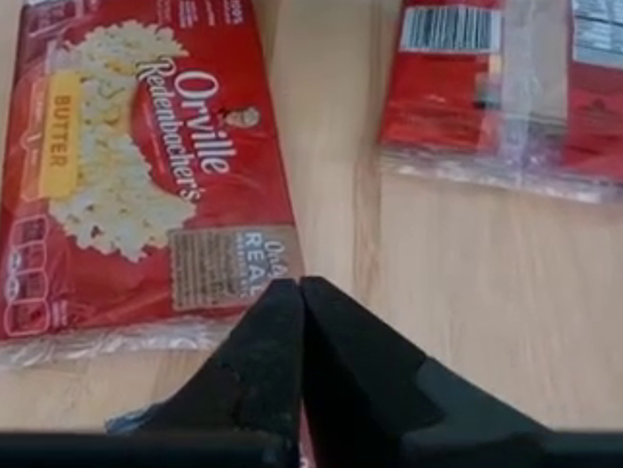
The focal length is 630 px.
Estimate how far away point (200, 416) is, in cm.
6.0
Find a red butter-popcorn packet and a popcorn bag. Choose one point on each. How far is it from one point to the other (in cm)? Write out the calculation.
Red butter-popcorn packet: at (146, 240), depth ~ 21.0 cm
Popcorn bag: at (525, 101), depth ~ 24.5 cm
Offset in the image plane ~ 15.3 cm
Depth offset = 24.5 - 21.0 = 3.5 cm
Straight-line distance = sqrt(offset in the image plane**2 + depth offset**2) = sqrt(15.3**2 + 3.5**2) = 15.7 cm
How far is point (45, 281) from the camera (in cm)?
20.4
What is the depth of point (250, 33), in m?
0.267
